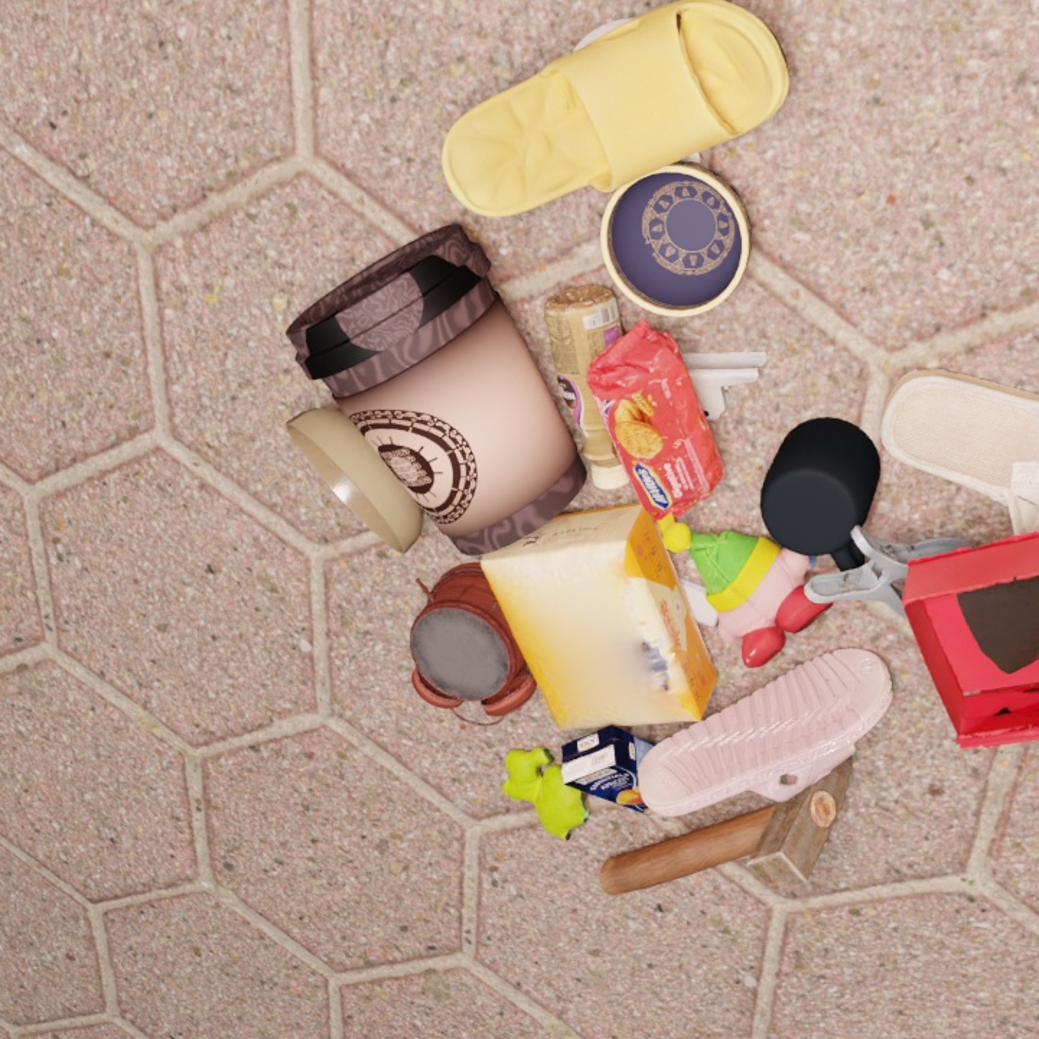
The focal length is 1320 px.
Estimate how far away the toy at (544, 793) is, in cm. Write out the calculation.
Endpoints: (507, 753), (581, 824)
Real size ~ 10.1 cm
Size in pixels = sqrt((581 - 507)**2 + (824 - 753)**2) = 103 px
Depth = focal length * real size / size in pixels = 1320 * 10.1 / 103 = 129.4 cm
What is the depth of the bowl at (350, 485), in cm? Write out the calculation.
Endpoints: (302, 412), (413, 543)
Real size ~ 15.0 cm
Size in pixels = sqrt((413 - 302)**2 + (543 - 412)**2) = 172 px
Depth = focal length * real size / size in pixels = 1320 * 15.0 / 172 = 115.1 cm
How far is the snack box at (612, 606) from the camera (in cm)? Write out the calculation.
Endpoints: (559, 515), (655, 725)
Real size ~ 20.2 cm
Size in pixels = sqrt((655 - 559)**2 + (725 - 515)**2) = 231 px
Depth = focal length * real size / size in pixels = 1320 * 20.2 / 231 = 115.4 cm
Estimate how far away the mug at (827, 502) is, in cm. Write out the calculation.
Endpoints: (839, 419), (840, 570)
Real size ~ 11.9 cm
Size in pixels = sqrt((840 - 839)**2 + (570 - 419)**2) = 151 px
Depth = focal length * real size / size in pixels = 1320 * 11.9 / 151 = 104.0 cm
